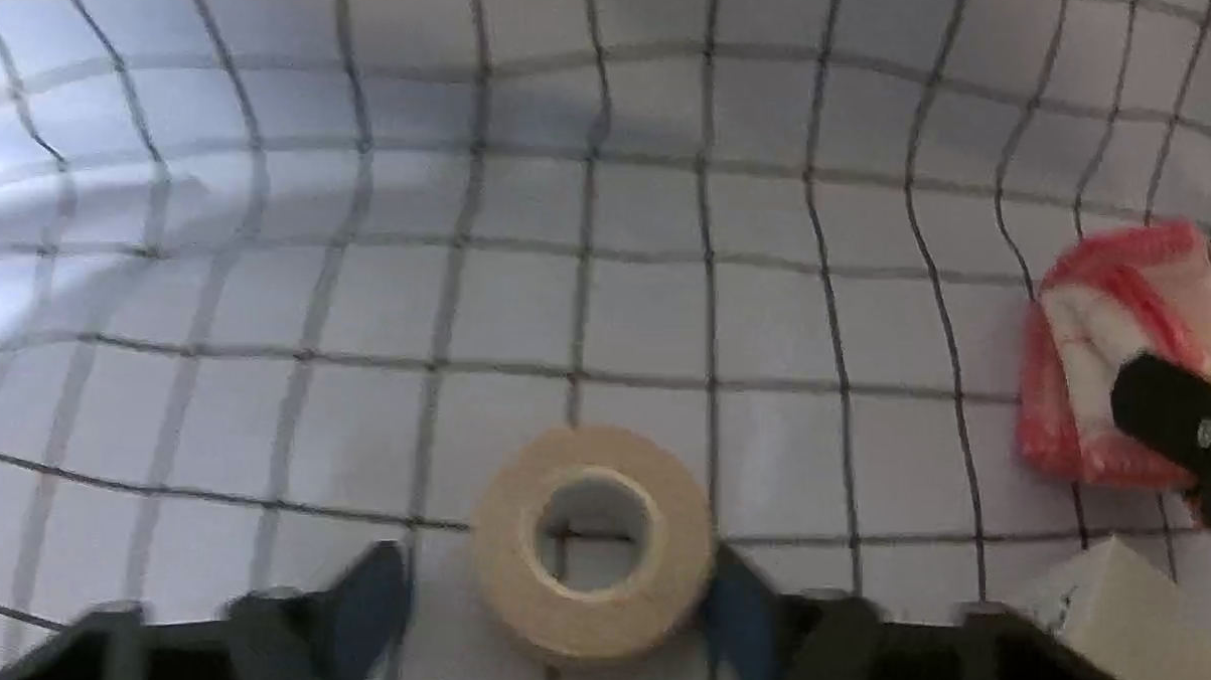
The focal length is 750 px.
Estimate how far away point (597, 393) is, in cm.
18.1
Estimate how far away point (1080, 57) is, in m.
0.170
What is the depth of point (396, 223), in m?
0.207
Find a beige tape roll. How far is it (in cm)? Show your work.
Pixel: (576, 474)
Edges: (510, 460), (676, 627)
Apparent span = √((676 - 510)² + (627 - 460)²) = 235 px
Real span ≈ 4.1 cm
Depth = focal length · real span / apparent span = 750 · 4.1 / 235 = 13.1 cm
